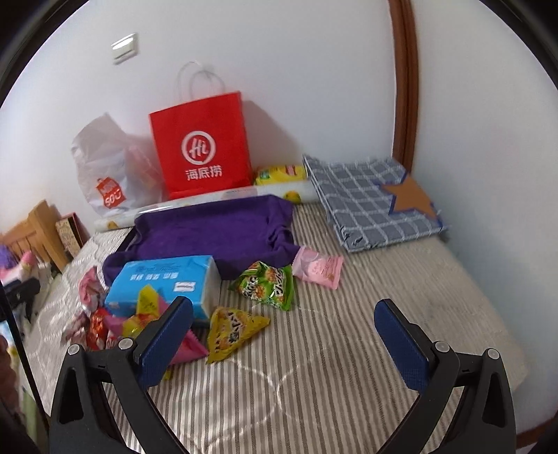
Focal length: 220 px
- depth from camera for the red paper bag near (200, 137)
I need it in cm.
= 43.3
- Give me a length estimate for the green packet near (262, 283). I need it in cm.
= 7.1
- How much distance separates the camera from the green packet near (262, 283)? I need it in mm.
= 264
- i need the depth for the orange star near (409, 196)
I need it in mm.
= 425
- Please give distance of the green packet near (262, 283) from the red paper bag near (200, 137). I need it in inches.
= 14.6
